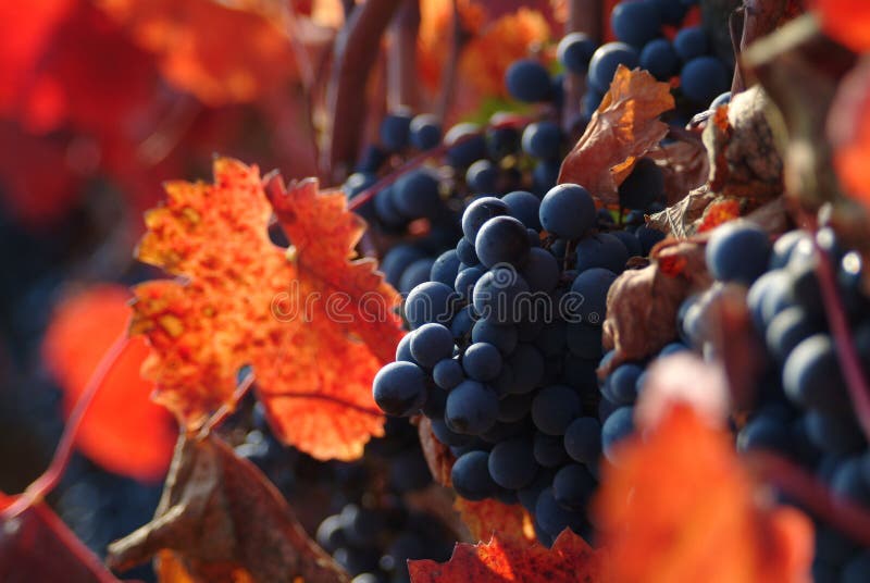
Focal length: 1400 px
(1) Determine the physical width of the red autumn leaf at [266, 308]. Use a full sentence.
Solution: The real width of the red autumn leaf at [266, 308] is roughly 7.8cm.
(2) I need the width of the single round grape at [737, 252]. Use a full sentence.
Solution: The true width of the single round grape at [737, 252] is 1.4cm.
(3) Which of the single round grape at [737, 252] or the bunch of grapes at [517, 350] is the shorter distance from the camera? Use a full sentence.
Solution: Looking at the single round grape at [737, 252] and the bunch of grapes at [517, 350], the camera sits closer to the single round grape.
